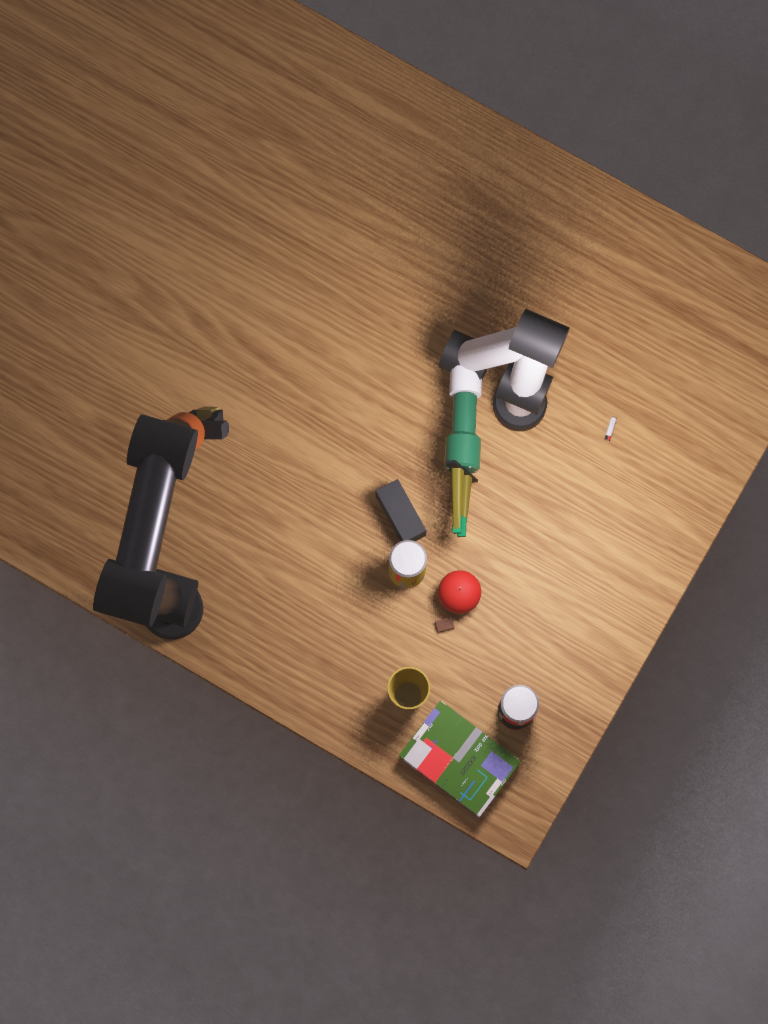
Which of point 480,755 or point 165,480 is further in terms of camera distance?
point 480,755

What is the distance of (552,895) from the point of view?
474.2cm

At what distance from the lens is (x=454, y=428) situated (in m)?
4.135

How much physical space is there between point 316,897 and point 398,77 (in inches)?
64.79

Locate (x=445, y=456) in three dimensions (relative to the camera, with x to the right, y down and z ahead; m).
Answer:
(0.109, -0.098, 4.127)

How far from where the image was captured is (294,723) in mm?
4127

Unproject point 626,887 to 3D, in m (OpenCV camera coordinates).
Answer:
(0.493, 0.763, 4.746)

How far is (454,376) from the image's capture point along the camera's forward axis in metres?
4.153

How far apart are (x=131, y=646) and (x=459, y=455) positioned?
1.056 m

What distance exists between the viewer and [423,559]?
13.329ft

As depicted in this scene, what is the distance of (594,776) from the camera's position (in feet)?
15.715

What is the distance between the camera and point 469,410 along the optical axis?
413.6 cm

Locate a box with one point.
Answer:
[400,512]

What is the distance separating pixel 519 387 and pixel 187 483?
635 millimetres

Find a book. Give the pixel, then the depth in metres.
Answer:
(459, 758), 4.081 metres

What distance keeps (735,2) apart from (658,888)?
1.934 meters

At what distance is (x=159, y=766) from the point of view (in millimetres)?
4790

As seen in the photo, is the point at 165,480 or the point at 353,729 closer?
the point at 165,480
